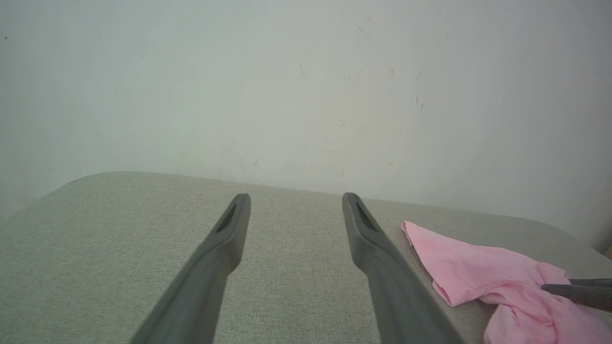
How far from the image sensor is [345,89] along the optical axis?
21.27 inches

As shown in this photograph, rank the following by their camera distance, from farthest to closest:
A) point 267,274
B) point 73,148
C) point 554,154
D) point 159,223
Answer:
point 554,154
point 73,148
point 159,223
point 267,274

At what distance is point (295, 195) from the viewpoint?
17.28 inches

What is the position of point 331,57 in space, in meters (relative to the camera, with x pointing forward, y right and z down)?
(0.511, 0.059, -0.235)

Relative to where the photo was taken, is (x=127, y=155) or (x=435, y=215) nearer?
(x=435, y=215)

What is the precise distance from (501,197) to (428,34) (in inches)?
20.79

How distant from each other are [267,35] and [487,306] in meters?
0.565

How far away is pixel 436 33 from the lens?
1.640 ft

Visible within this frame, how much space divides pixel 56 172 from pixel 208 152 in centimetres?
41.7

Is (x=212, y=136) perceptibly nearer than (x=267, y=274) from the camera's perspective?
No

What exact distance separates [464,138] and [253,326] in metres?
0.642

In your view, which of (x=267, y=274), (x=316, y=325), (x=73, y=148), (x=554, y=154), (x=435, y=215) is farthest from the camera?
(x=554, y=154)

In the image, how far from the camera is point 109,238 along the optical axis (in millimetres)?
275

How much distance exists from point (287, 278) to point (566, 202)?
0.962 m

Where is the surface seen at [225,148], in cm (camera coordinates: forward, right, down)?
(59.0, -19.5, -4.3)

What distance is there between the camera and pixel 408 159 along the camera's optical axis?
0.622 m

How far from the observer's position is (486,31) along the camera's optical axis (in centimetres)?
50.0

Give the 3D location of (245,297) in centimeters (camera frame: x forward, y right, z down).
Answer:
(22.6, -5.7, 12.7)

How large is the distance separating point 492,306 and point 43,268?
483 mm

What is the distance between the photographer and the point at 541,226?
50.1cm

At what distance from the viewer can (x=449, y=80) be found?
0.540 m

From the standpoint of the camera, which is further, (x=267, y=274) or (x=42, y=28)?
(x=42, y=28)

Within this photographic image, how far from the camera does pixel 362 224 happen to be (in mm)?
83
